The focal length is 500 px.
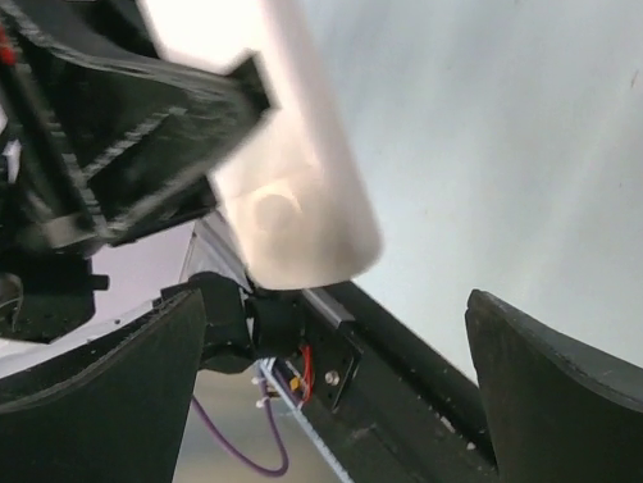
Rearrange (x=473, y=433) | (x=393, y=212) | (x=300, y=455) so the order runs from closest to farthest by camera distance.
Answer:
(x=473, y=433) → (x=393, y=212) → (x=300, y=455)

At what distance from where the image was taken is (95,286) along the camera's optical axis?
0.309m

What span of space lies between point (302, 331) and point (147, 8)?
402 mm

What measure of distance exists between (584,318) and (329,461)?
295 mm

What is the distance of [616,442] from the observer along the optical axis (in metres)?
0.067

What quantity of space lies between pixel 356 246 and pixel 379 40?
1.330 ft

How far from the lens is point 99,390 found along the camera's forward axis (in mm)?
85

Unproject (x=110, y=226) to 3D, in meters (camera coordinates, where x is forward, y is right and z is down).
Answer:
(0.179, -0.074, -0.005)

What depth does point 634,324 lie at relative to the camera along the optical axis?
292 millimetres

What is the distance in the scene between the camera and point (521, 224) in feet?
1.169

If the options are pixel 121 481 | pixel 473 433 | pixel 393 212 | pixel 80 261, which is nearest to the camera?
pixel 121 481

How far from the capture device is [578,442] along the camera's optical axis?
78 millimetres

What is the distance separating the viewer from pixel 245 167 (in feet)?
0.507

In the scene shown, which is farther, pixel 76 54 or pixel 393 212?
pixel 393 212

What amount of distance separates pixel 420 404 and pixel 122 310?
0.538 meters

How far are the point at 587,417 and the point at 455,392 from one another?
34.7 cm

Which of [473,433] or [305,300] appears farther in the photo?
[305,300]

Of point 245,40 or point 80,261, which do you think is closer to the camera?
point 245,40

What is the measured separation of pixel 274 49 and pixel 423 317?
326 mm

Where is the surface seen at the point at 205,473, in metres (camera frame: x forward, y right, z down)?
(0.705, -0.163, 0.327)

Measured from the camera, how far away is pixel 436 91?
1.412 ft

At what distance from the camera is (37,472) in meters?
0.068

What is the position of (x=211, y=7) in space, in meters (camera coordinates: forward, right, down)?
(0.142, -0.031, -0.066)
